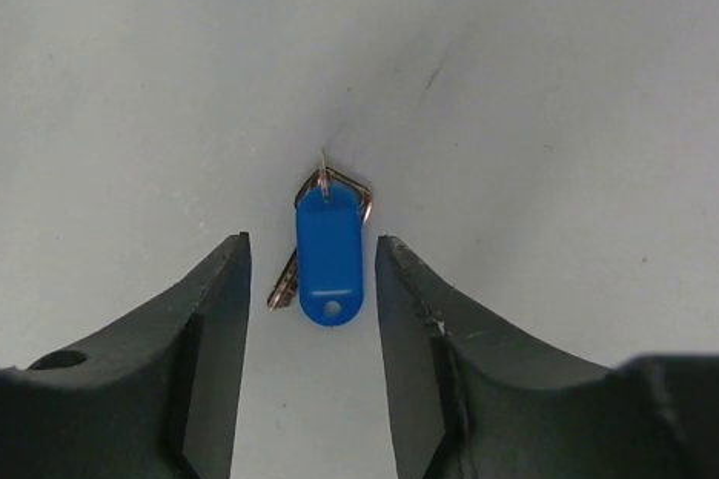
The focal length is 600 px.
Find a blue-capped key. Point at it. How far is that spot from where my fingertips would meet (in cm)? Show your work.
Where the fingertips would meet: pixel (312, 249), depth ~ 14.9 cm
Blue-capped key: pixel (329, 212), depth ~ 19.8 cm
Forward = object depth - fingertip depth = 19.8 - 14.9 = 4.9 cm
Right of the fingertips ~ 0.5 cm
Down from the fingertips ~ -0.7 cm
Total distance = sqrt(forward**2 + right**2 + down**2) = sqrt(4.9**2 + 0.5**2 + (-0.7)**2) = 5.0 cm
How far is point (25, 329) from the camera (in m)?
0.211
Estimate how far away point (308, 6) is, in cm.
20.3
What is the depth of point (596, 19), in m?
0.201
